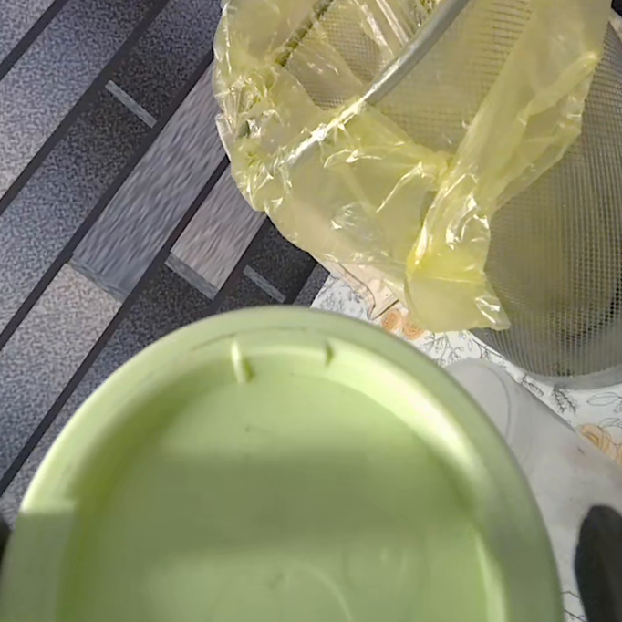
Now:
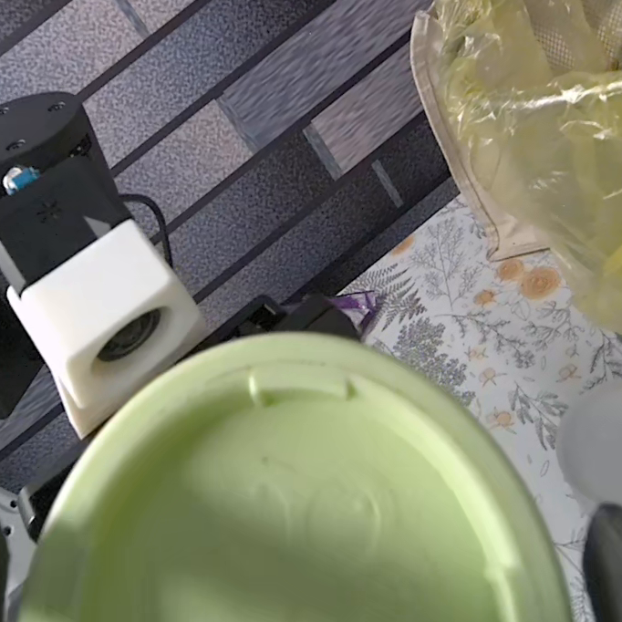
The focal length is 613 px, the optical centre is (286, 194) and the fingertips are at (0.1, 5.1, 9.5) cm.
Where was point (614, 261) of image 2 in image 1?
[410, 263]
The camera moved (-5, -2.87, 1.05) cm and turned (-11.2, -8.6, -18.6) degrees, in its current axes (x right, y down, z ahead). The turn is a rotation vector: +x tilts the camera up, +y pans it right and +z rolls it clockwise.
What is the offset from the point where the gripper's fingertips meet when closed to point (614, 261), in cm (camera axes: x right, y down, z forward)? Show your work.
In image 1: (410, 263)
Lens distortion: small
Corrected for the turn = (410, 263) rotated by (11.2, 8.6, 18.6) degrees = (496, 197)
Shift in x = 496 - 614 = -118 px
Pixels from centre = 496 - 286 = 210 px
Depth = (focal length * move right - pixels from centre * move ahead) / shift = (613 * (-5) - 210 * 1.05) / (-118) = (-3065 - 220.5) / (-118) = -3285.5 / (-118) = 27.8 cm
Right of the camera ≈ 14.9 cm
Down from the camera ≈ 2.8 cm
From the fingertips = (right, down, depth) - fingertips = (14.9, 2.8, 27.8) - (0.1, 5.1, 9.5) = (14.8, -2.3, 18.3) cm
If I closed now, would that point be between the fingertips? no
